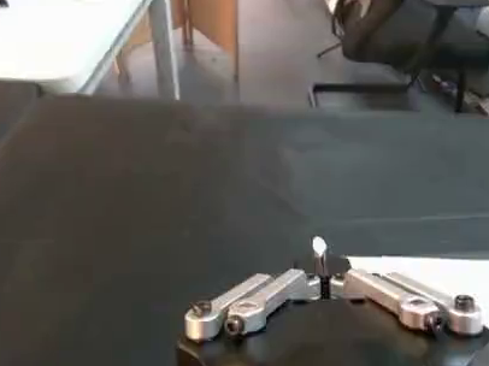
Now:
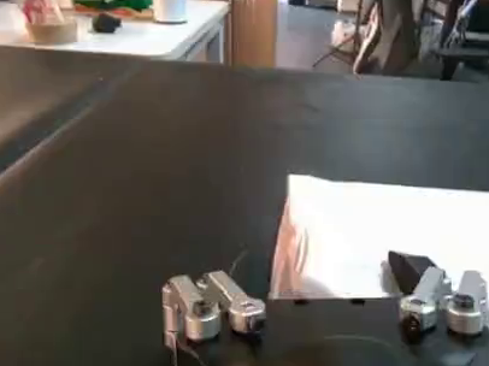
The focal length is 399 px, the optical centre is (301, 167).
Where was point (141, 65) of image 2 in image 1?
[26, 108]
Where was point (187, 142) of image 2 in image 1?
[82, 349]
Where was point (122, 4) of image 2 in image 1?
out of view
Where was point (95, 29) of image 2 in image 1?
out of view
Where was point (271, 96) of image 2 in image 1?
[231, 182]
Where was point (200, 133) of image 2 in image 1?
[109, 311]
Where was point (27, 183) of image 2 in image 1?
out of view
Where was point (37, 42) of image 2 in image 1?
out of view
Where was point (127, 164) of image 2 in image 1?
out of view
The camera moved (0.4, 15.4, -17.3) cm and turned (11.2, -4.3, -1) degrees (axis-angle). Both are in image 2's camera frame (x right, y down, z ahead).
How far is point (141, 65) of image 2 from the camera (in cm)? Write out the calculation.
In image 1: (26, 108)
Lens distortion: small
Corrected for the turn = (26, 108) rotated by (-11.2, 4.3, 1) degrees = (71, 183)
Disparity in y = 183 - 65 = 118 px
Pixels from centre = 183 - 167 = 16 px
Depth = (focal length · move down - pixels from centre · move ahead) / disparity = (399 · 15.4 - 16 · (-17.3)) / 118 = (6144.6 - (-276.8)) / 118 = 6421.4 / 118 = 54.4 cm
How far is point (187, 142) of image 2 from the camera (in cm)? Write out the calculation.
In image 1: (82, 349)
Lens distortion: small
Corrected for the turn = (82, 349) rotated by (-11.2, 4.3, 1) degrees = (93, 440)
Disparity in y = 440 - 142 = 298 px
Pixels from centre = 440 - 167 = 273 px
Depth = (focal length · move down - pixels from centre · move ahead) / disparity = (399 · 15.4 - 273 · (-17.3)) / 298 = (6144.6 - (-4722.9)) / 298 = 10867.5 / 298 = 36.5 cm
